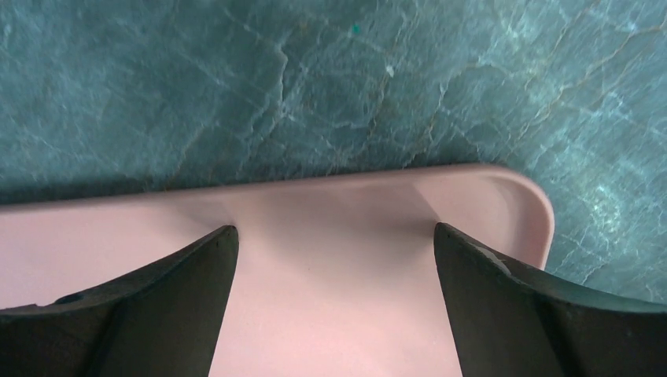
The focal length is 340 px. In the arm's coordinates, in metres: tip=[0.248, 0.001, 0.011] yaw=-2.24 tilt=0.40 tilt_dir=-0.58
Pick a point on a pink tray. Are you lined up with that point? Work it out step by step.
Pink tray: at (337, 313)
Where the gripper would land: (334, 229)
Offset right in the image ≈ 0.001 m
Offset up in the image ≈ -0.056 m
Image right, in the arm's axes = (cos(yaw), sin(yaw)) = (cos(-2.24), sin(-2.24)) = (-0.620, -0.784)
Image up, in the arm's axes = (-sin(yaw), cos(yaw)) = (0.784, -0.620)
Move = offset right * image right + offset up * image up = 0.001 * (-0.620, -0.784) + (-0.056) * (0.784, -0.620) = (-0.045, 0.034) m
New position = tip + move = (0.248, 0.001) + (-0.045, 0.034) = (0.203, 0.035) m
Length of the move = sqrt((-0.045)^2 + 0.034^2) = 0.056 m
Lined up (within 0.02 m)? 0.056 >= 0.02, so no
